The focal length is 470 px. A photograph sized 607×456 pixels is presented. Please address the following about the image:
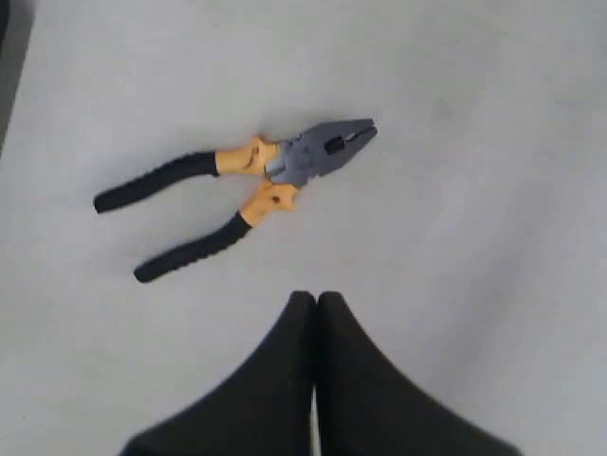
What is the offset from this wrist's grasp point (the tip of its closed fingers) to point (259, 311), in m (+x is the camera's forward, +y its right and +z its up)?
(0.155, -0.027, -0.026)

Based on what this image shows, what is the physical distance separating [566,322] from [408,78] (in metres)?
0.190

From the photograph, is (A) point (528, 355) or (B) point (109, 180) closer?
(B) point (109, 180)

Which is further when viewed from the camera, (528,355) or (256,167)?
(528,355)

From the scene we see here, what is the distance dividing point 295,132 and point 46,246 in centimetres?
14.5

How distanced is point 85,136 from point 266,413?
0.709 feet

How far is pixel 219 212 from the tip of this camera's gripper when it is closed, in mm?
150

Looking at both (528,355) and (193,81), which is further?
(528,355)

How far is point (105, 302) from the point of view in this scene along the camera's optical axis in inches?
10.28

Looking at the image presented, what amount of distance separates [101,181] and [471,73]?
0.209 meters

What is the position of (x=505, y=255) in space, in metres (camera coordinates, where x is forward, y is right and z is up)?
(0.289, 0.124, -0.028)

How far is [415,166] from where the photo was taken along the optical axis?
26.9cm

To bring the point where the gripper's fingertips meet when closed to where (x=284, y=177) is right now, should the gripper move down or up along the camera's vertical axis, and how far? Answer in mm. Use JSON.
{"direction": "up", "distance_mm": 51}

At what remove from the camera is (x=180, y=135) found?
246 mm

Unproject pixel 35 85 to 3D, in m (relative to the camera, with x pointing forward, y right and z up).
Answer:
(0.233, -0.132, 0.061)

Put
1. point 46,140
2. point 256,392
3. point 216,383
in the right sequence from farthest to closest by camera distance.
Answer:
point 216,383 → point 46,140 → point 256,392

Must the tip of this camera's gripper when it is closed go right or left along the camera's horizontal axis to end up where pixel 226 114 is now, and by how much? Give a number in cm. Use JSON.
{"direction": "left", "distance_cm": 4.2}

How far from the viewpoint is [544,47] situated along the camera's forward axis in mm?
266

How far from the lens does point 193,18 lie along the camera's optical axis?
23.7 cm

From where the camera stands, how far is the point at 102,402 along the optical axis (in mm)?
275

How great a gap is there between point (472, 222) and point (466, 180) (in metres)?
0.027

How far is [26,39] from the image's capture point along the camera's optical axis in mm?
228

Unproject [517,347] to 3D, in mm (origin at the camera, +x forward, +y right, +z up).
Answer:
(305, 139, -89)

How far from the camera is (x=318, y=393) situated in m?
0.101

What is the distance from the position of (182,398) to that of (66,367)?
6.8 centimetres

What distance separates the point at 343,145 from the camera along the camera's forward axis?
0.246m

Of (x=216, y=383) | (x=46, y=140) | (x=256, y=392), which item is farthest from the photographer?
(x=216, y=383)
